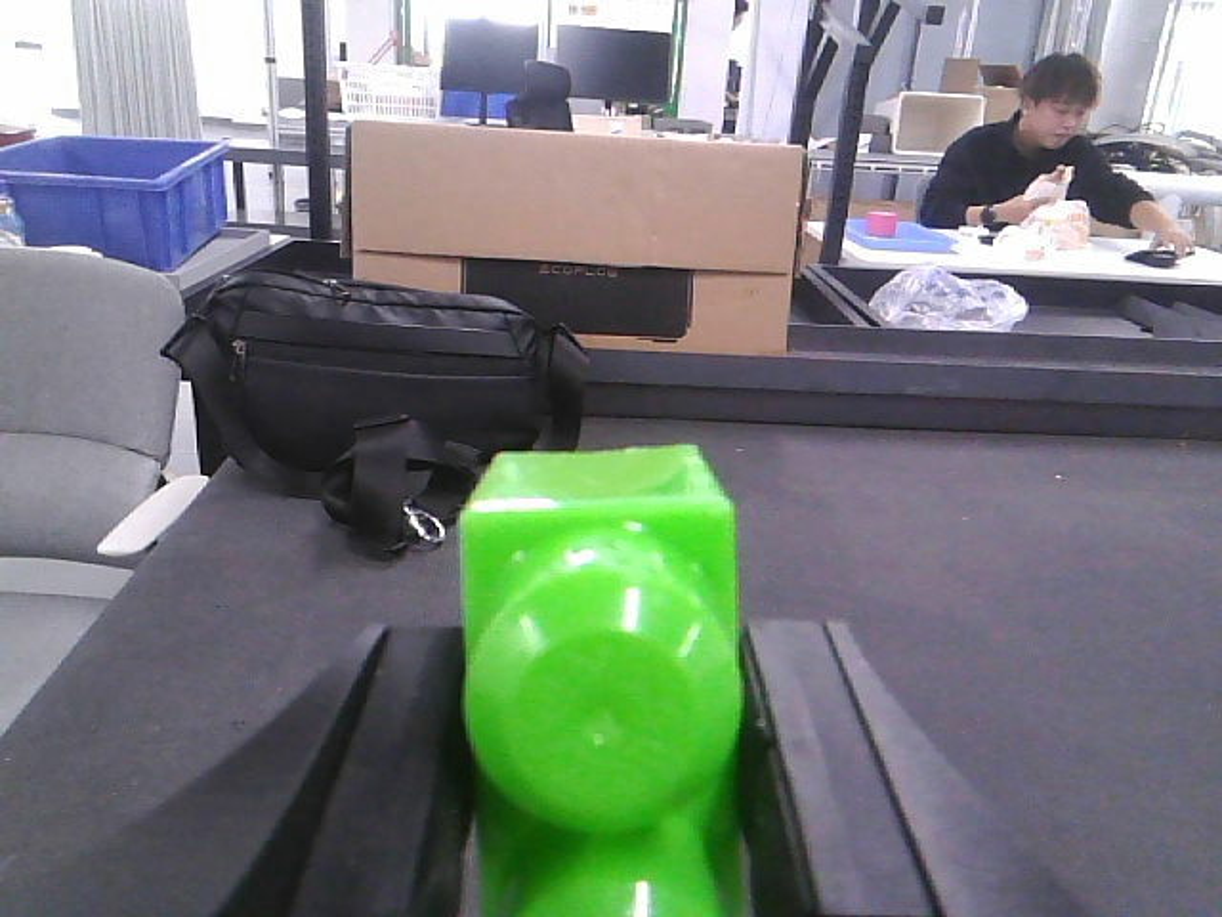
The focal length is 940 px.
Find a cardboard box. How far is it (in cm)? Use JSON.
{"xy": [575, 230], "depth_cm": 93.7}
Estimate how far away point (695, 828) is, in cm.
8.9
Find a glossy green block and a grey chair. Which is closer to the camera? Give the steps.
Glossy green block: at (596, 554), depth ≈ 8.9 cm
Grey chair: at (77, 409), depth ≈ 117.3 cm
Comparison: 8.9 < 117.3
Closer: glossy green block
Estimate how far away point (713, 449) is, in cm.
92.6
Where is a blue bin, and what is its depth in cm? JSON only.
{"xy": [105, 191], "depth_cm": 139.5}
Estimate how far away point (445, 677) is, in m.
0.096
